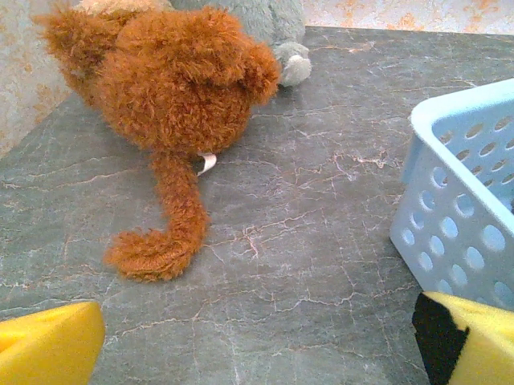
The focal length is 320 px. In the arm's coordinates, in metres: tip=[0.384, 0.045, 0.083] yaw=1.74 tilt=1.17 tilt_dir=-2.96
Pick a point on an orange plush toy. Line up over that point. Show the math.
Orange plush toy: pixel (169, 76)
Going straight down, the gripper lands at: (263, 366)
Gap right in the picture ≈ -0.047 m
Gap up in the picture ≈ 0.126 m
Picture right, in the arm's axes = (cos(yaw), sin(yaw)) = (cos(1.74), sin(1.74)) = (-0.168, 0.986)
Picture up, in the arm's axes = (-sin(yaw), cos(yaw)) = (-0.986, -0.168)
Move = gap right × picture right + gap up × picture up = -0.047 × (-0.168, 0.986) + 0.126 × (-0.986, -0.168) = (-0.116, -0.068) m
Goal = tip + move = (0.384, 0.045) + (-0.116, -0.068) = (0.268, -0.023) m
Length of the move = √((-0.116)² + (-0.068)²) = 0.134 m
Lined up to begin with (within 0.02 m)? 0.134 ≥ 0.02, so no
